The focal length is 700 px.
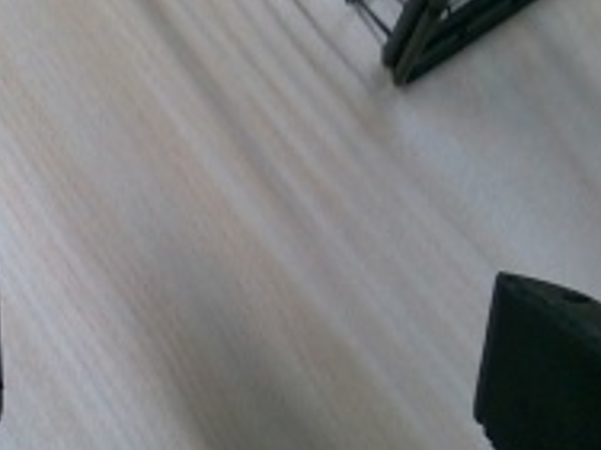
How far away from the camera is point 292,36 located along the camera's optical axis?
155mm

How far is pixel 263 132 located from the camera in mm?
151

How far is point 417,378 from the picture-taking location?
14.6 centimetres

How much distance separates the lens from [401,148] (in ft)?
0.501

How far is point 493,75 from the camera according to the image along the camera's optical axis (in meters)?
0.156

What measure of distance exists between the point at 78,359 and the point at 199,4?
0.082 meters

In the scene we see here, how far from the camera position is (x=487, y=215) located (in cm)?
15.2

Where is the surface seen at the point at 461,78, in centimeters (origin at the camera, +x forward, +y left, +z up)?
(15.6, -3.3, 3.1)

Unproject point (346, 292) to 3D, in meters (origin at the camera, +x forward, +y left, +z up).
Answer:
(0.147, -0.009, -0.014)

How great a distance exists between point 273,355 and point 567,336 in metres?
0.071

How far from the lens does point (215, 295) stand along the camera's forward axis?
0.145m

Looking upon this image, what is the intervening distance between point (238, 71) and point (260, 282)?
4.6 centimetres

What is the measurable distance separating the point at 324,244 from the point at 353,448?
0.042 meters

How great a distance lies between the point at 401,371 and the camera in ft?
0.479

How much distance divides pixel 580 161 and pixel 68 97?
0.356ft

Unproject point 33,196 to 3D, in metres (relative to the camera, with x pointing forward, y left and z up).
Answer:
(0.146, 0.058, 0.007)

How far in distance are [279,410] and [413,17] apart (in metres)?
0.079

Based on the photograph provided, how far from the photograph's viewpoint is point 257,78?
0.502 ft
